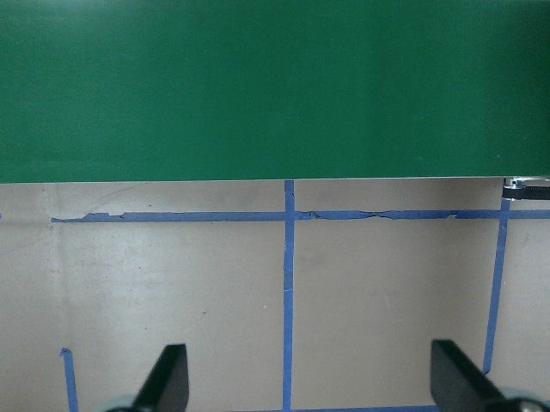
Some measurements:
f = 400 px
the spot at pixel (293, 98) depth estimate: 0.33 m
farthest of the spot at pixel (76, 243) and the green belt near (276, 87): the spot at pixel (76, 243)
the spot at pixel (131, 149) depth: 0.33 m
